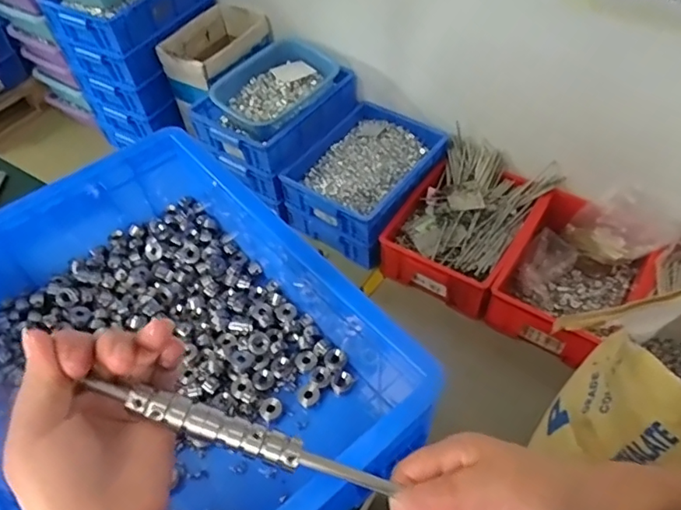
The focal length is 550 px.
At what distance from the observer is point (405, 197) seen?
1.57 m

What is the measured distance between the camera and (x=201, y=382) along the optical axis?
0.49 metres

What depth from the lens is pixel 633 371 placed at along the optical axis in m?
0.72

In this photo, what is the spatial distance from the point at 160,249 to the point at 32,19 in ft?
5.17

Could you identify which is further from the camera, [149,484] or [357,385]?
[357,385]

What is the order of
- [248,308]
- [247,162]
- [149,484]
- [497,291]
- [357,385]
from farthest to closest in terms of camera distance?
1. [247,162]
2. [497,291]
3. [248,308]
4. [357,385]
5. [149,484]

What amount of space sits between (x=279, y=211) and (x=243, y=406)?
120.0cm

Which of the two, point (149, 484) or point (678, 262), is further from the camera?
point (678, 262)

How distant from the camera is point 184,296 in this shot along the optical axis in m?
0.55

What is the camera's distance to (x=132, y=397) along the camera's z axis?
0.30m

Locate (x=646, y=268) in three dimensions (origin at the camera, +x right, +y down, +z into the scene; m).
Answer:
(0.765, 0.034, 1.367)

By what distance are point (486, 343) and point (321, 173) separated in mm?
654

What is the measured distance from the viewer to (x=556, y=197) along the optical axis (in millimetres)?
1451

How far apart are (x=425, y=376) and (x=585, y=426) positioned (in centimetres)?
66.8

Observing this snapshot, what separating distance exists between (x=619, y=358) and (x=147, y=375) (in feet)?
2.21

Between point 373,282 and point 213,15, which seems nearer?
point 373,282

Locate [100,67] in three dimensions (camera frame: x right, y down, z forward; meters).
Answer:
(-0.737, -0.576, 1.694)

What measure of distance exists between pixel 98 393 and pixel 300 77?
1498 mm

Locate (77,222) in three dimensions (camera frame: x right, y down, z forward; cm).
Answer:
(-27.6, -3.4, 57.8)

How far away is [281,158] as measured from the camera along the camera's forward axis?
151.1 cm

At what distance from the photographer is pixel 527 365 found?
1.39 m

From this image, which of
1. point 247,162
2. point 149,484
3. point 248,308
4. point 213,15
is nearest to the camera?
point 149,484

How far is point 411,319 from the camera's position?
1.53 m
